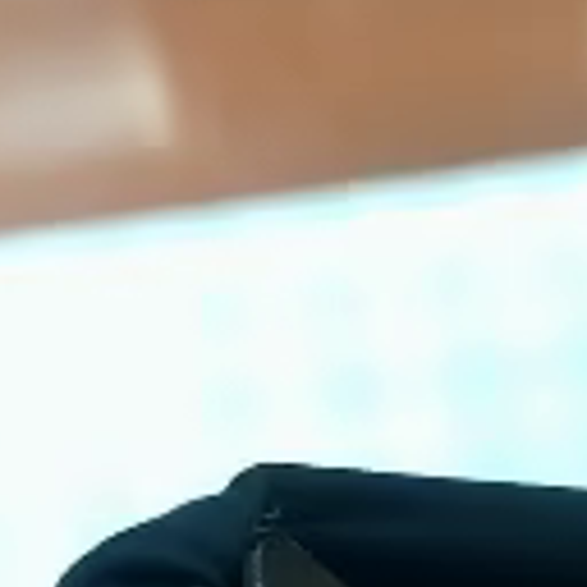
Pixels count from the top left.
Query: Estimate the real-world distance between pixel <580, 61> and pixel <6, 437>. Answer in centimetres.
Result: 46.1 centimetres
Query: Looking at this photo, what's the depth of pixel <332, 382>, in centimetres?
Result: 67.5 centimetres
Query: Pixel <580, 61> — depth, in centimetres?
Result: 77.9 centimetres
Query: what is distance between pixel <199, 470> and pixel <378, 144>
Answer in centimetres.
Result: 26.2 centimetres
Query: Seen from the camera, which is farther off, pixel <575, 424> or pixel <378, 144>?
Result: pixel <378, 144>
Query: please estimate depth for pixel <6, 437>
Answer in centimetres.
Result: 68.7 centimetres
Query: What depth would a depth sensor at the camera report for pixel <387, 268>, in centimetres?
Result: 71.4 centimetres
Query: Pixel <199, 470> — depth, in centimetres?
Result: 65.5 centimetres
